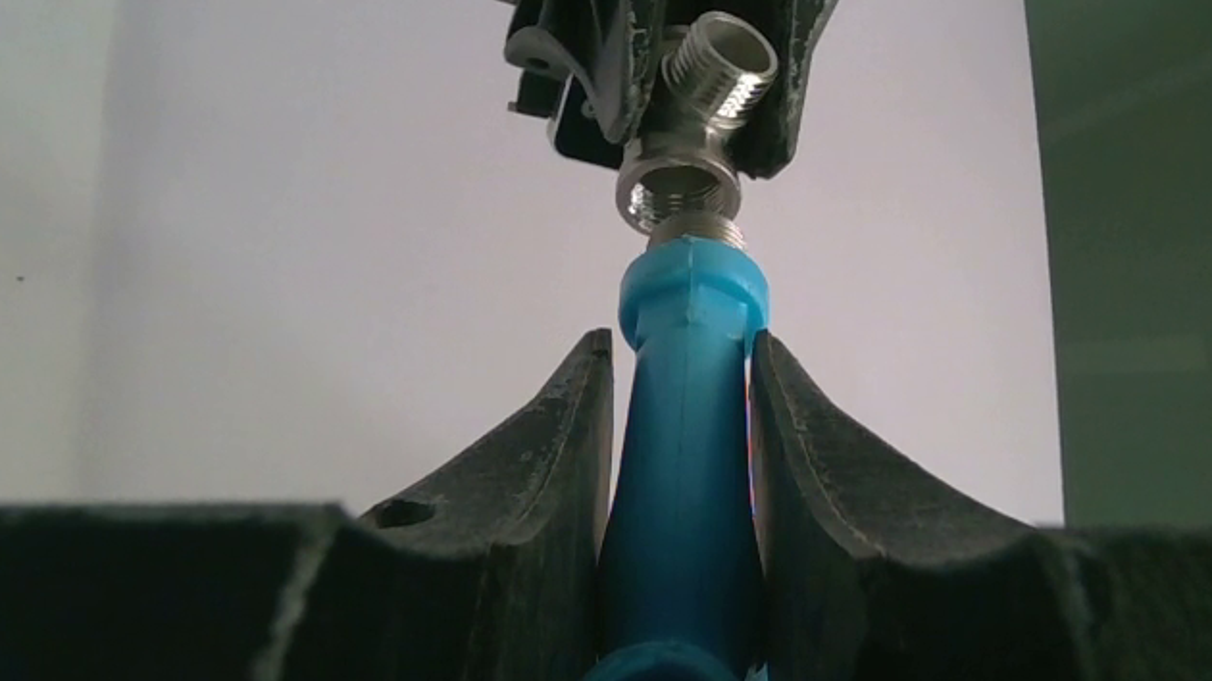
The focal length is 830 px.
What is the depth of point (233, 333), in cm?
69.6
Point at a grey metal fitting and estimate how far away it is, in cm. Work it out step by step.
Location: (678, 177)
Opposite edges: (671, 216), (727, 14)
Size in pixels = √((727 − 671)² + (216 − 14)²) = 210 px
Physical size ≈ 4.4 cm
Depth = focal length × physical size ÷ size in pixels = 830 × 4.4 ÷ 210 = 17.4 cm
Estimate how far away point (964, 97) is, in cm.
93.0
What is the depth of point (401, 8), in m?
0.78
